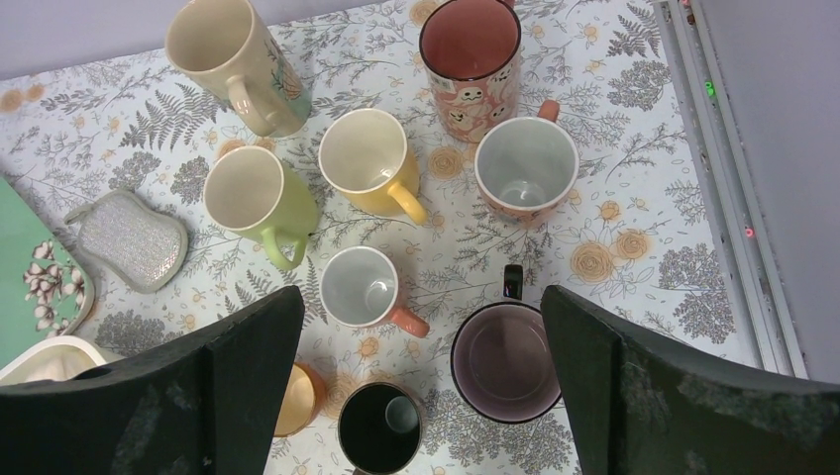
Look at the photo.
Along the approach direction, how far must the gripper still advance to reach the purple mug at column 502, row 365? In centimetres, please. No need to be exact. 8
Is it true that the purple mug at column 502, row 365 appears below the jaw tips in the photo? yes
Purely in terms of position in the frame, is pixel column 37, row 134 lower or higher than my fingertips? higher
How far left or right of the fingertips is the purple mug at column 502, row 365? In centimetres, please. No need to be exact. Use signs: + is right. 7
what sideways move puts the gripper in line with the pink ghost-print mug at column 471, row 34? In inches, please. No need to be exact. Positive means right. 2
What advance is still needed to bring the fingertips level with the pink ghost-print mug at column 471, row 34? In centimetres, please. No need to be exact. 33
